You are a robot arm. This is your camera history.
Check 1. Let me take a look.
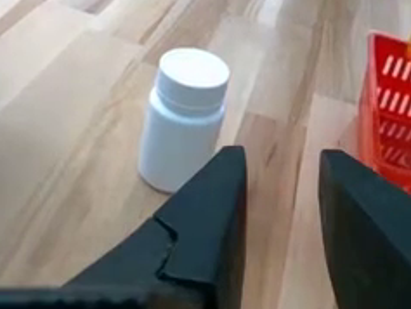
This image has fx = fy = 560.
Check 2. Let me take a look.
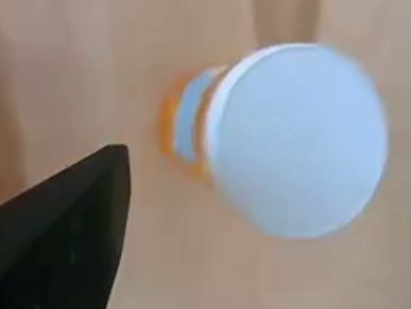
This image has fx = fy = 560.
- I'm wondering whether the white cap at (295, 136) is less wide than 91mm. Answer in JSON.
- {"result": true}
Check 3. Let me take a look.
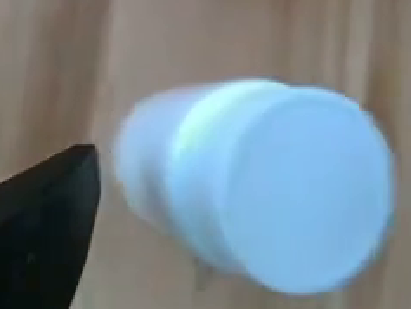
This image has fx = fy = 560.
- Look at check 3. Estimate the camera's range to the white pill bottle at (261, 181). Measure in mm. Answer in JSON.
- {"result_mm": 95}
